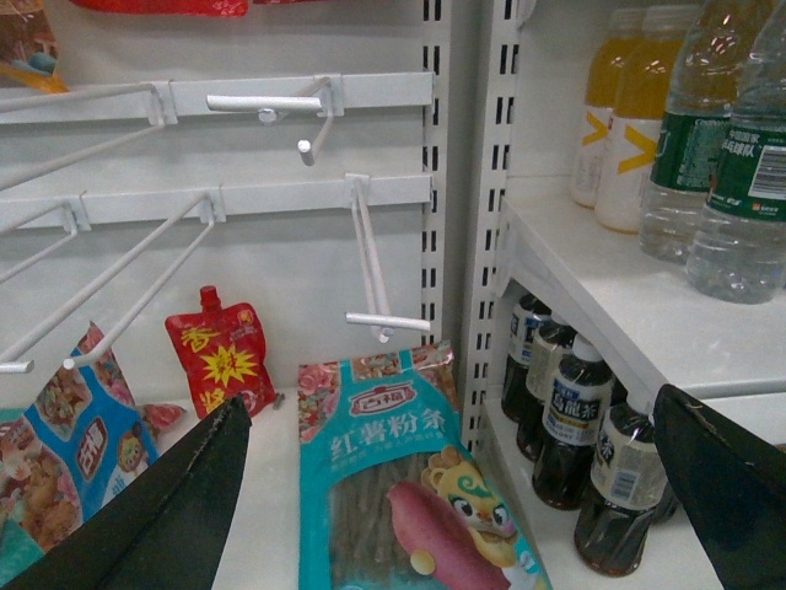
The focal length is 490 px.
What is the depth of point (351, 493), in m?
0.459
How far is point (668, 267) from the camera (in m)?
0.397
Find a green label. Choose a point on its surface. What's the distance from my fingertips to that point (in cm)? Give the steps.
Where the fingertips would meet: at (447, 419), depth ≈ 10.0 cm
Green label: at (689, 144), depth ≈ 36.1 cm
Forward = object depth − fingertip depth = 36.1 − 10.0 = 26.1 cm
Right of the fingertips ≈ 20.3 cm
Down from the fingertips ≈ -14.5 cm
Total distance = √(forward² + right² + down²) = √(26.1² + 20.3² + (-14.5)²) = 36.1 cm
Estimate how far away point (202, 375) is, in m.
0.555
